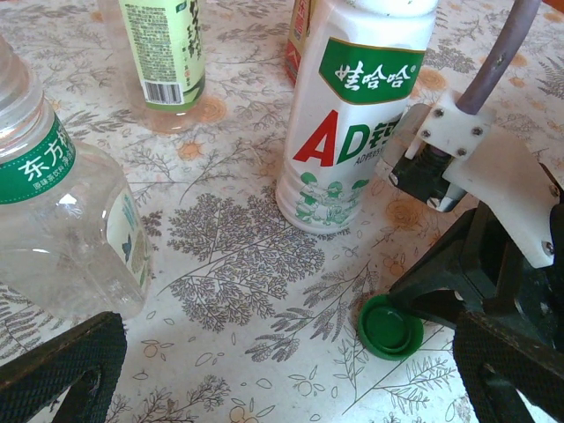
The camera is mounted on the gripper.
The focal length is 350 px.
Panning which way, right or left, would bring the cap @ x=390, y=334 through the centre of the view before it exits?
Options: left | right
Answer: right
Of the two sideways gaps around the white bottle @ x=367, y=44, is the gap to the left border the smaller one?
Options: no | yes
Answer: no
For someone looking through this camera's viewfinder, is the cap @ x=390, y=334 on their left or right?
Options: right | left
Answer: right
